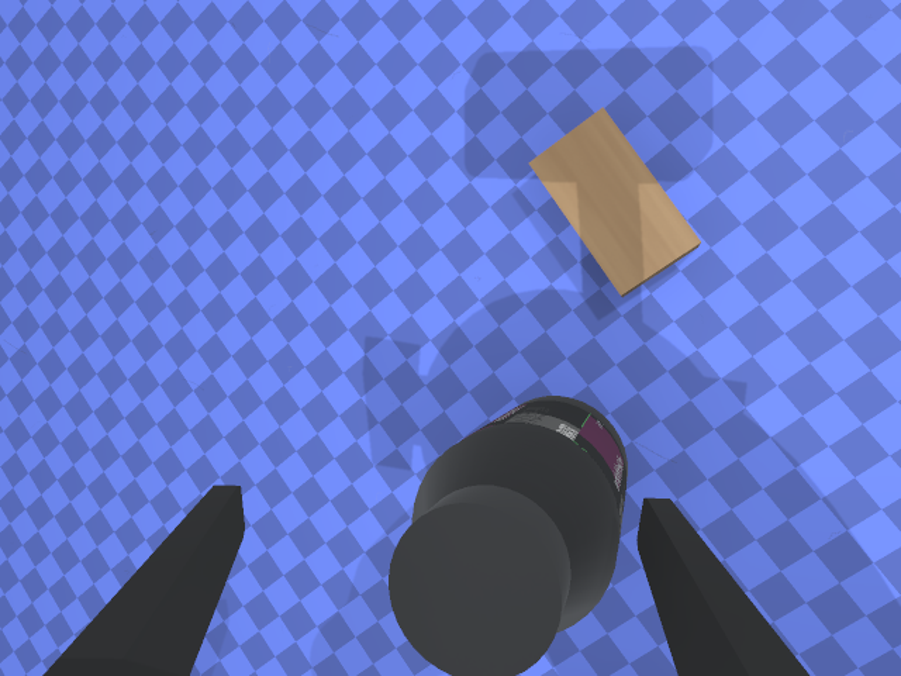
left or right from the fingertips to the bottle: right
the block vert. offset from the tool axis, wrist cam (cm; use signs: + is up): +4.3
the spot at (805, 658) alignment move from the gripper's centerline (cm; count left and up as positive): -10.5, -8.0
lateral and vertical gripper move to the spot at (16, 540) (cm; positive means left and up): +18.2, -10.4
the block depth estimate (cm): 19.1
